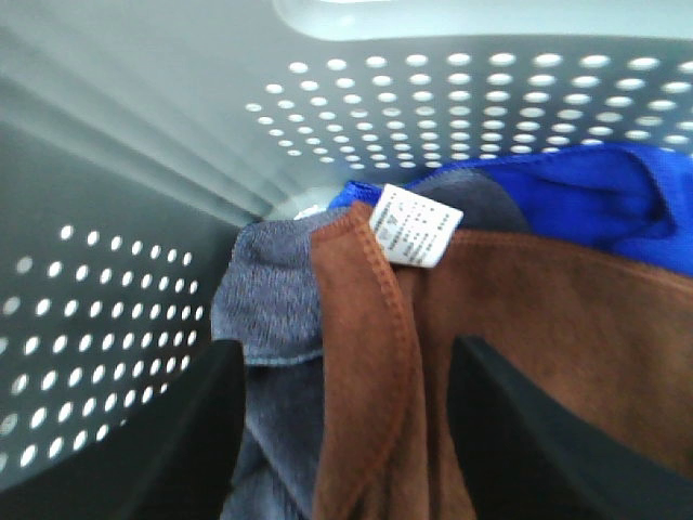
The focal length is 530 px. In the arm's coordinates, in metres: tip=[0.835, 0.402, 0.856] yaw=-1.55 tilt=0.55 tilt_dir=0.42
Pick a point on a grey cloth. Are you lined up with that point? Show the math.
Grey cloth: at (265, 304)
Spot straight below the gripper: (356, 370)
Offset right in the image ~ -0.043 m
Offset up in the image ~ 0.016 m
Image right, in the arm's axes = (cos(yaw), sin(yaw)) = (cos(-1.55), sin(-1.55)) = (0.021, -1.000)
Image up, in the arm's axes = (-sin(yaw), cos(yaw)) = (1.000, 0.021)
Move = offset right * image right + offset up * image up = -0.043 * (0.021, -1.000) + 0.016 * (1.000, 0.021) = (0.015, 0.043) m
New position = tip + move = (0.835, 0.402) + (0.015, 0.043) = (0.850, 0.445) m
Length of the move = sqrt(0.015**2 + 0.043**2) = 0.046 m
Lined up (within 0.02 m)? 0.046 >= 0.02, so no
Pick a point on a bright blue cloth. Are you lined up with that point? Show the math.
Bright blue cloth: at (585, 199)
Spot straight below the gripper: (356, 370)
Offset right in the image ~ 0.069 m
Offset up in the image ~ 0.055 m
Image right, in the arm's axes = (cos(yaw), sin(yaw)) = (cos(-1.55), sin(-1.55)) = (0.021, -1.000)
Image up, in the arm's axes = (-sin(yaw), cos(yaw)) = (1.000, 0.021)
Move = offset right * image right + offset up * image up = 0.069 * (0.021, -1.000) + 0.055 * (1.000, 0.021) = (0.056, -0.068) m
New position = tip + move = (0.835, 0.402) + (0.056, -0.068) = (0.891, 0.334) m
Length of the move = sqrt(0.056**2 + (-0.068)**2) = 0.088 m
Lined up (within 0.02 m)? 0.088 >= 0.02, so no
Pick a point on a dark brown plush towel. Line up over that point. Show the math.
Dark brown plush towel: at (541, 359)
Spot straight below the gripper: (356, 370)
Offset right in the image ~ 0.048 m
Offset up in the image ~ 0.002 m
Image right, in the arm's axes = (cos(yaw), sin(yaw)) = (cos(-1.55), sin(-1.55)) = (0.021, -1.000)
Image up, in the arm's axes = (-sin(yaw), cos(yaw)) = (1.000, 0.021)
Move = offset right * image right + offset up * image up = 0.048 * (0.021, -1.000) + 0.002 * (1.000, 0.021) = (0.003, -0.048) m
New position = tip + move = (0.835, 0.402) + (0.003, -0.048) = (0.838, 0.354) m
Length of the move = sqrt(0.003**2 + (-0.048)**2) = 0.048 m
Lined up already (within 0.02 m)? 0.048 >= 0.02, so no
